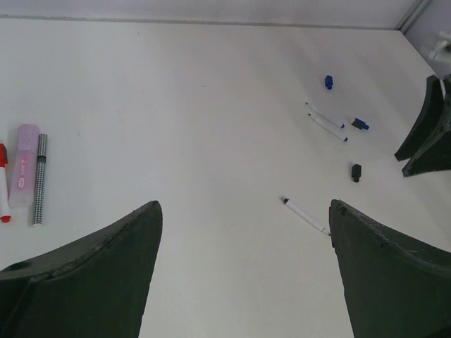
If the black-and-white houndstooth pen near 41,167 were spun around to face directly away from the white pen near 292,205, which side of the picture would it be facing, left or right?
Left
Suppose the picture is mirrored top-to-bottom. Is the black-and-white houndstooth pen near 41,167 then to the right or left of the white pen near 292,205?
Left
